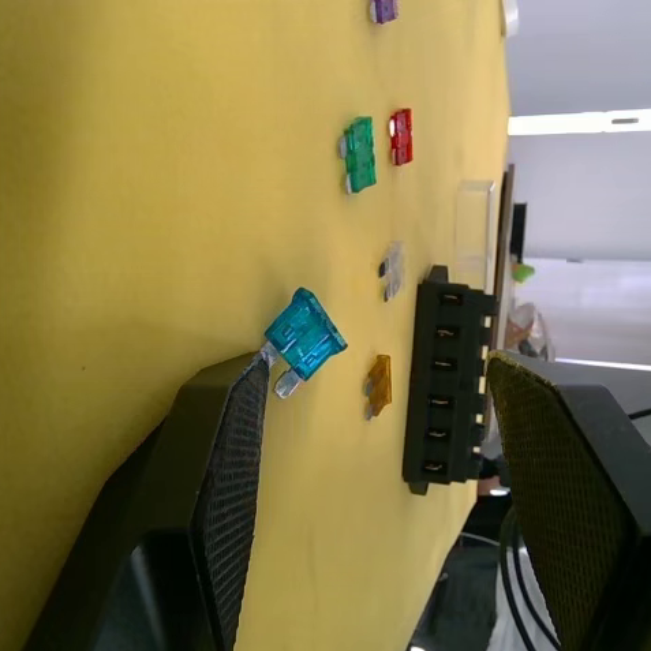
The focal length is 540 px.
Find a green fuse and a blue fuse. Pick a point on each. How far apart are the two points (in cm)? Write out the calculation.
Green fuse: at (358, 139), depth ≈ 14.4 cm
Blue fuse: at (303, 335), depth ≈ 11.6 cm
Offset in the image plane ≈ 5.3 cm
Depth offset = 14.4 - 11.6 = 2.8 cm
Total distance = √(offset in the image plane² + depth offset²) = √(5.3² + 2.8²) = 6.0 cm
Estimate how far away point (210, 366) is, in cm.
8.7
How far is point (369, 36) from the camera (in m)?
0.159
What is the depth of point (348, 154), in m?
0.144
